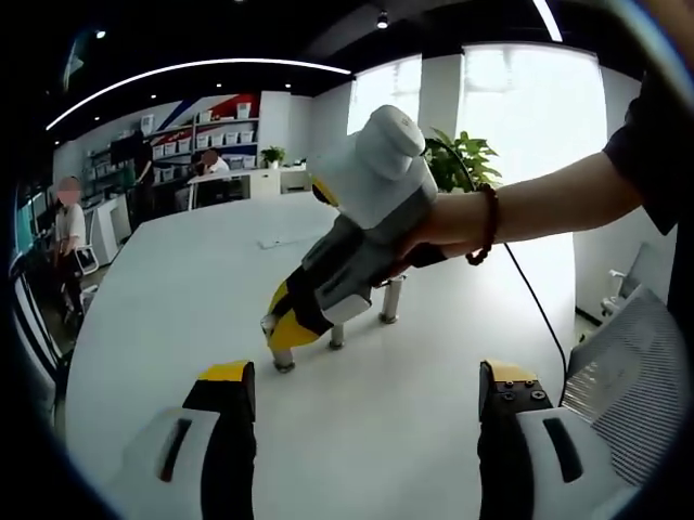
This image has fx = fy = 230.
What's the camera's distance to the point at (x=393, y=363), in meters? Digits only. 0.237
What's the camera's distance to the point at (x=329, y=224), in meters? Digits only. 0.649
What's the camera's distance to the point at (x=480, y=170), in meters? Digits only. 0.721
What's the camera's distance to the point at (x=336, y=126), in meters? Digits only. 4.264
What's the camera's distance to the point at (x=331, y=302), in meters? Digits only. 0.162
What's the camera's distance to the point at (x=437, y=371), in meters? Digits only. 0.227
